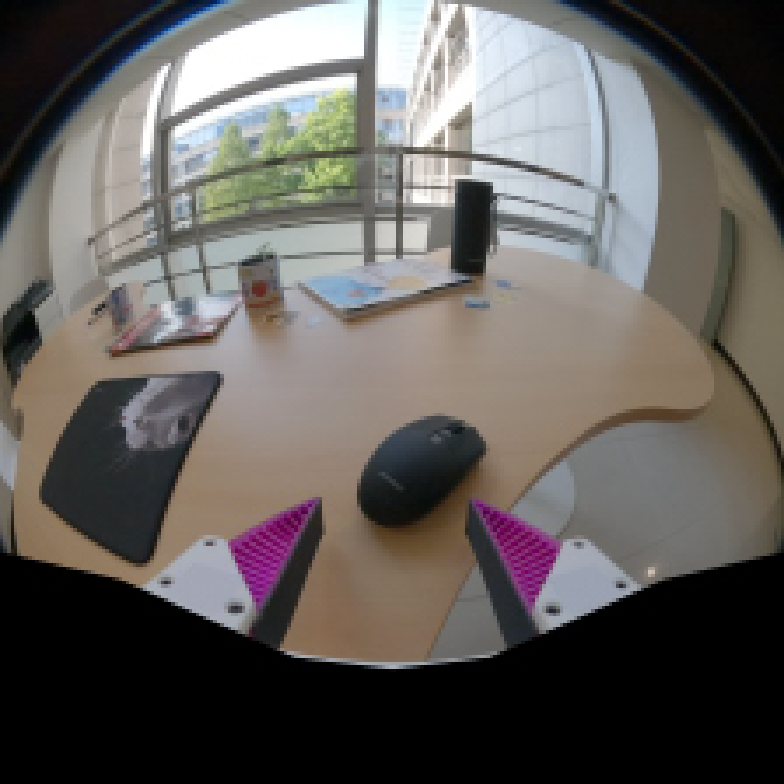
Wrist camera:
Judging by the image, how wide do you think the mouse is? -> Just about 5.7cm.
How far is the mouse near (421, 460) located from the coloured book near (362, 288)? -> I get 37.4cm.
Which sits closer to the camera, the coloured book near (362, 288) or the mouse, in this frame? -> The mouse is closest.
